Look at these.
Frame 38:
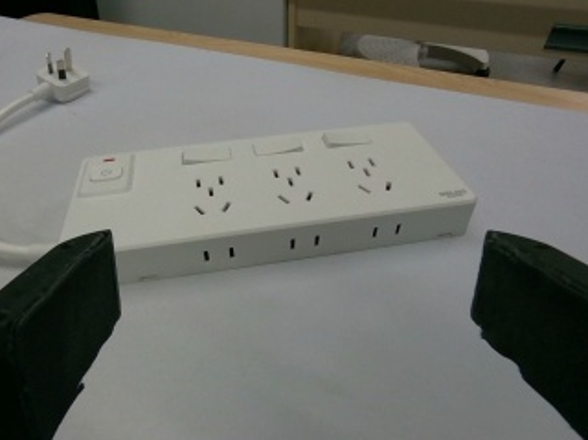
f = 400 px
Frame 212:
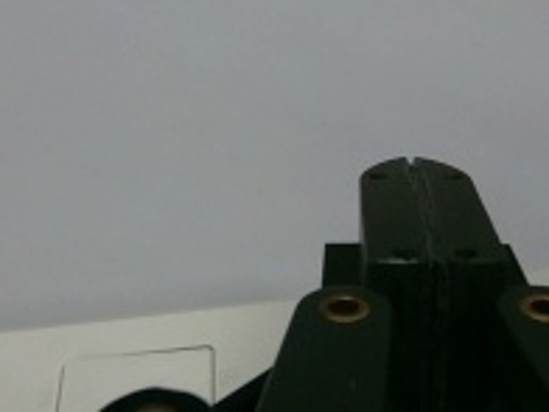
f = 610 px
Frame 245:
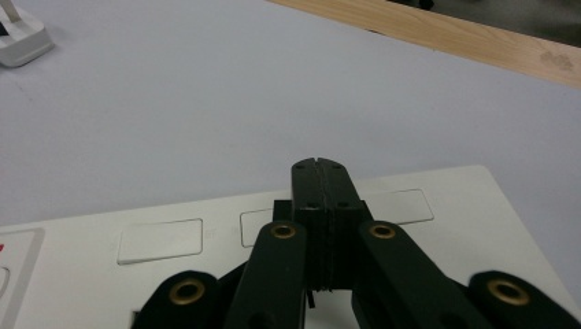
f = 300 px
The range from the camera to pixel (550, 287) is 9.9 centimetres.
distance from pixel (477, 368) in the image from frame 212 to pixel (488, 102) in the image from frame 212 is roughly 13.8 centimetres
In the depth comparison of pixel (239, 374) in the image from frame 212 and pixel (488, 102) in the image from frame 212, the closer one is pixel (239, 374) in the image from frame 212.
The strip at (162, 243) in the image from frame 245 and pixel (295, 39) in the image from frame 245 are 17.9 centimetres apart.
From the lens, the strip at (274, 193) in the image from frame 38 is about 21.2 centimetres away.
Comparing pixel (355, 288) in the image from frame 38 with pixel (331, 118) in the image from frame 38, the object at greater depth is pixel (331, 118) in the image from frame 38.
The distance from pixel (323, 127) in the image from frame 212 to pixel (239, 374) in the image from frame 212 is 9.0 centimetres.
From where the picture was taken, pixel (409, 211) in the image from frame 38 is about 20.8 centimetres away.
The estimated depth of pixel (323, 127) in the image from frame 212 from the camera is 18.9 centimetres.
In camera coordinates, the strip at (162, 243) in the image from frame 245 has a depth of 10.7 centimetres.
